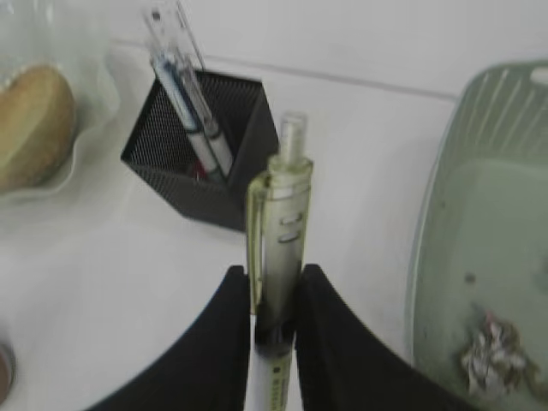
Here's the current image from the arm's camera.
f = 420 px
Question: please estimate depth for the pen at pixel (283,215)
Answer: ~9.8cm

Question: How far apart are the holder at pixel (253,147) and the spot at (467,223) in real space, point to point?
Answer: ~17.0cm

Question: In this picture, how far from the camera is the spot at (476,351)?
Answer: ~26.9cm

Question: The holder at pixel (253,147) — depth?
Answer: ~27.3cm

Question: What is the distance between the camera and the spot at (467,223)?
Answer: ~31.3cm

